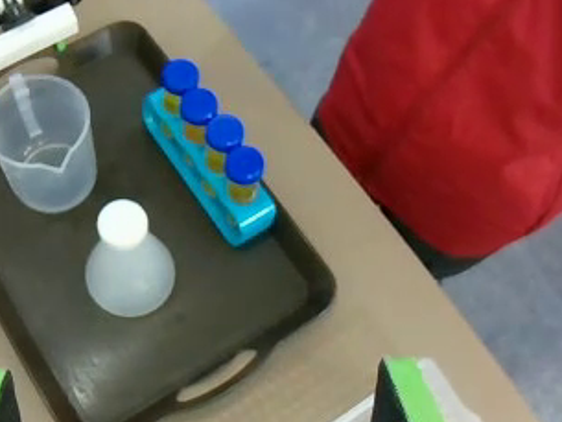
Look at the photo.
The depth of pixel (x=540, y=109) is 583 millimetres.
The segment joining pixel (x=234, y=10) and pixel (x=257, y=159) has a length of 1476 millimetres.
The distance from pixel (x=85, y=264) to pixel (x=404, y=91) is 376 millimetres.
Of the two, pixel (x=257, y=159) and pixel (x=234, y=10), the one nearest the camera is pixel (x=257, y=159).
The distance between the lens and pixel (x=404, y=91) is 705 millimetres.
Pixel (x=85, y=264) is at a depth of 621 millimetres.
